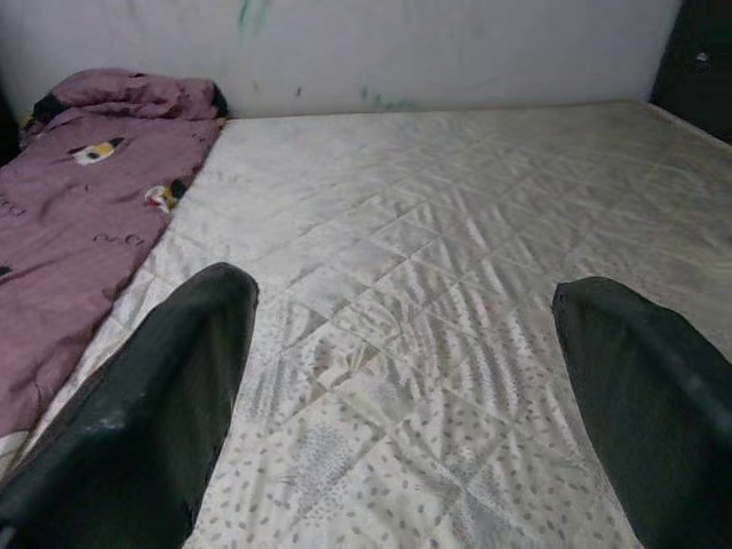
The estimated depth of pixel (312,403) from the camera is 55.2 centimeters.
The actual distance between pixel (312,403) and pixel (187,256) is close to 39.2 centimeters.
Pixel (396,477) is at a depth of 47.6 centimeters.
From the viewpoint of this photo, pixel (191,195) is 97.4 centimeters away.
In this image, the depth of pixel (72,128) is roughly 118.2 centimeters.
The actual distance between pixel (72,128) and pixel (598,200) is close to 126.5 centimeters.
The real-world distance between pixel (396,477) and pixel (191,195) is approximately 73.7 centimeters.
